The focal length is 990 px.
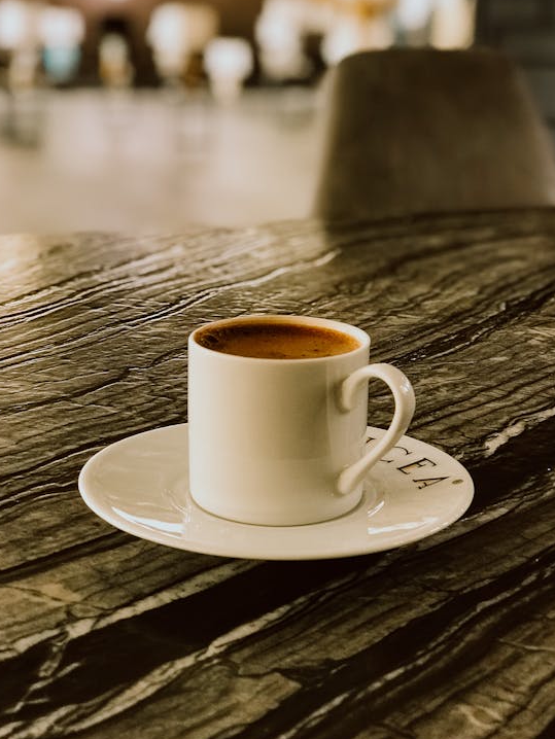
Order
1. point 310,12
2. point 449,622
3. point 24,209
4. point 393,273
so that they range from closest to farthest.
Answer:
point 449,622 < point 393,273 < point 24,209 < point 310,12

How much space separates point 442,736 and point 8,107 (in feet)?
15.2

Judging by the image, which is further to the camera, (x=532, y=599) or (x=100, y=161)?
(x=100, y=161)

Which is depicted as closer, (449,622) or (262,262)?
(449,622)

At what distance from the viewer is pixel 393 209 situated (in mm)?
1595

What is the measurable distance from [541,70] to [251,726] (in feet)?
13.1

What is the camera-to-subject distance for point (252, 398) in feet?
1.35

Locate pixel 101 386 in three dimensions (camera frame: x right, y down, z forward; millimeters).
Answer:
(-105, 10, 594)

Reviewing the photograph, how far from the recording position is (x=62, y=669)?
1.04 ft

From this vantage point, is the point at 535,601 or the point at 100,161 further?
the point at 100,161

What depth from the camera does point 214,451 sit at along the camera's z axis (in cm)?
42

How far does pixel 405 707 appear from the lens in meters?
0.30

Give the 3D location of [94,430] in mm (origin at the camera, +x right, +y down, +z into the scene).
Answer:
(-97, 33, 528)

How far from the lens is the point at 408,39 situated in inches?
212

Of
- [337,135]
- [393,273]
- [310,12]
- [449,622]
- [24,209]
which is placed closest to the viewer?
[449,622]

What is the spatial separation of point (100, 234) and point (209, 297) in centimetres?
30

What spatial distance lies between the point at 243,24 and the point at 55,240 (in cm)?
524

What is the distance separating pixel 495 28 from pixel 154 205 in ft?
6.47

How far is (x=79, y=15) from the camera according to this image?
220 inches

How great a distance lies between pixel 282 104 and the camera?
16.9ft

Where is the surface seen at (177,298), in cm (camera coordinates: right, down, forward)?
(-8, -6, 81)

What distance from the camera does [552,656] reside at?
0.33 metres

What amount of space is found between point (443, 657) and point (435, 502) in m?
0.10
